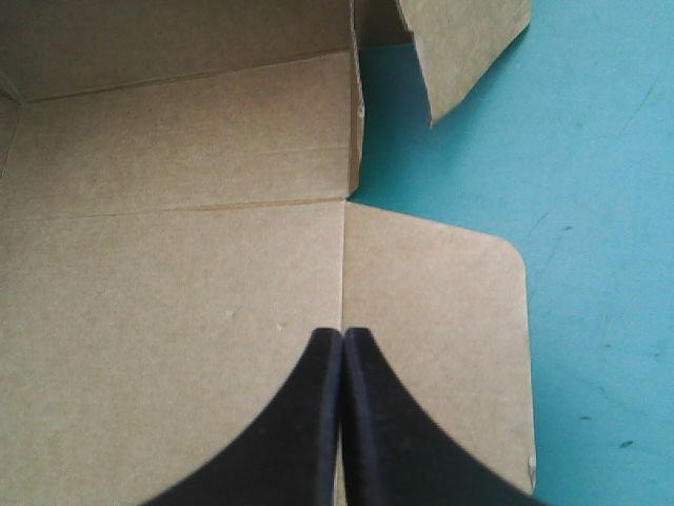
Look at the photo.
So is the surface at (583, 209) further from the camera than 100 mm, would you say? Write 1 for yes and 0 for no.
1

Is the surface at (540, 237) further back in the scene than the surface at (68, 367)? Write 1 for yes and 0 for no.
0

Where along the depth axis is the surface at (88, 222), counting from the camera? (in mm)
Roughly 364 mm.

How far apart are the surface at (583, 209) and the surface at (379, 296) in real space, point to point? (in mm)
Roughly 114 mm.

Identify whichever of the surface at (397, 482) and the surface at (279, 191) lies farther from the camera.
The surface at (279, 191).

